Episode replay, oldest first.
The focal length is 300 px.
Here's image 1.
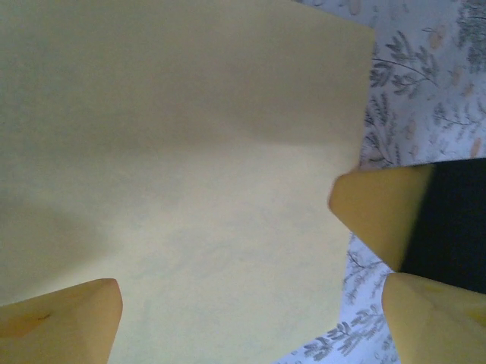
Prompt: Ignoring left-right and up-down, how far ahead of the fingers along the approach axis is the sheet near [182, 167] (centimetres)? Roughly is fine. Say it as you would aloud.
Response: four centimetres

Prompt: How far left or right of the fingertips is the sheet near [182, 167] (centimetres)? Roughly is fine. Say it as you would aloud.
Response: left: three centimetres

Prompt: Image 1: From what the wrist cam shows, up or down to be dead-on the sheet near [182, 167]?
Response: up

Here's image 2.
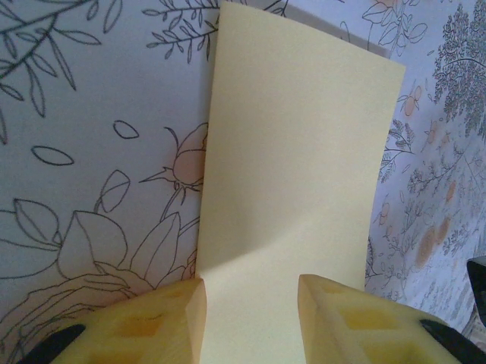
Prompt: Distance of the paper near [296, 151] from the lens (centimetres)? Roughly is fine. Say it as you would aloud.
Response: eleven centimetres

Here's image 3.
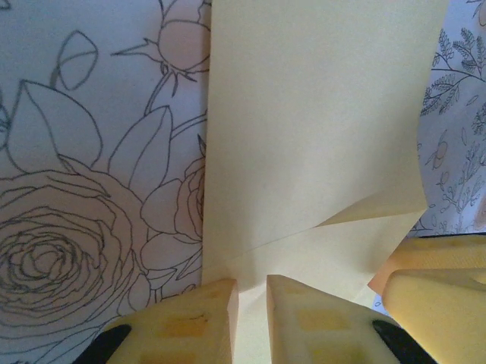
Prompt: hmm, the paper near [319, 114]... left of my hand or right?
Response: right

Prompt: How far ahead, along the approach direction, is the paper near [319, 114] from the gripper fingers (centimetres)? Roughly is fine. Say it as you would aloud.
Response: two centimetres

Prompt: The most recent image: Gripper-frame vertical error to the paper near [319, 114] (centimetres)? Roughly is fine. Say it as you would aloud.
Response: up: five centimetres

